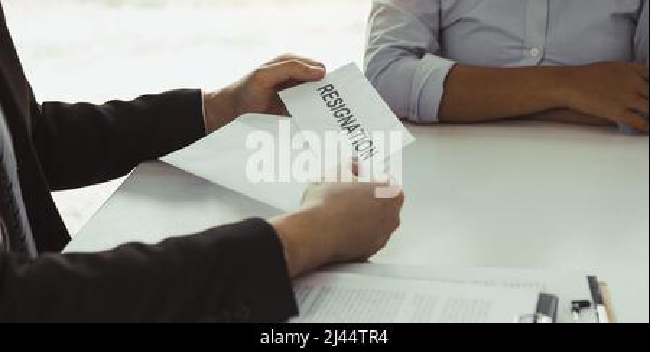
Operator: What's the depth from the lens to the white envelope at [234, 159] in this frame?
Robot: 145 cm
